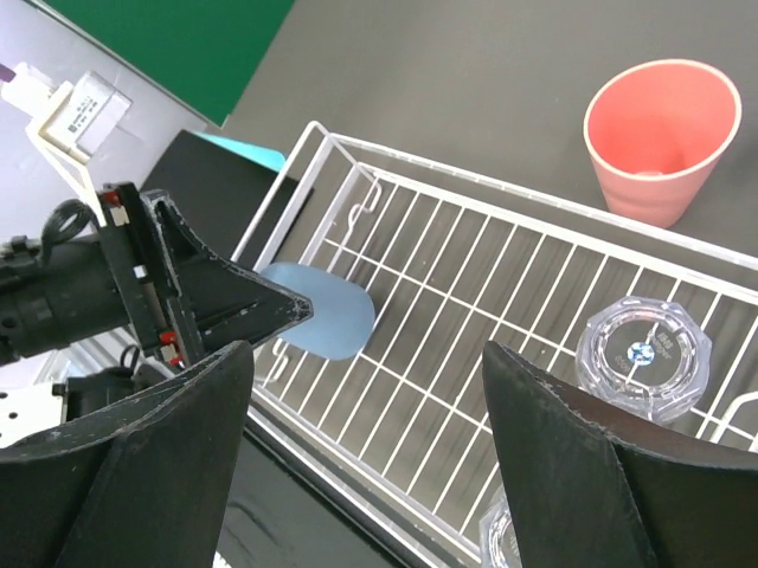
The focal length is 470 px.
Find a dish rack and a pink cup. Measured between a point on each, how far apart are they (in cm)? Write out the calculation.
Dish rack: at (467, 259), depth: about 46.1 cm
Pink cup: at (661, 121), depth: about 34.3 cm
Difference in the image plane: about 15.7 cm
Depth difference = 46.1 - 34.3 = 11.8 cm
Straight-line distance = sqrt(difference in the image plane^2 + depth difference^2) = sqrt(15.7^2 + 11.8^2) = 19.6 cm
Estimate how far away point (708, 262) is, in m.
0.37
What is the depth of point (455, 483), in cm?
40.9
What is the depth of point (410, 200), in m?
0.51
